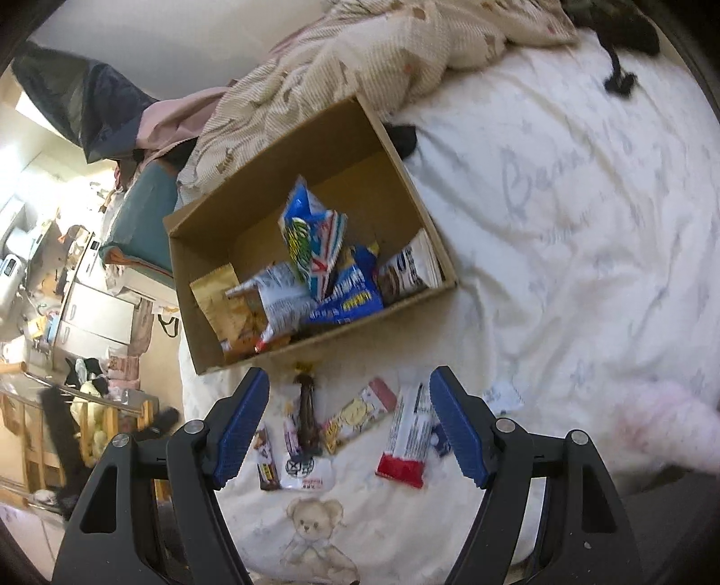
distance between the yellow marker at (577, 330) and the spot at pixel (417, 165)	Not in view.
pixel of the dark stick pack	(307, 412)
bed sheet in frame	YES.
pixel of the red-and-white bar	(407, 439)
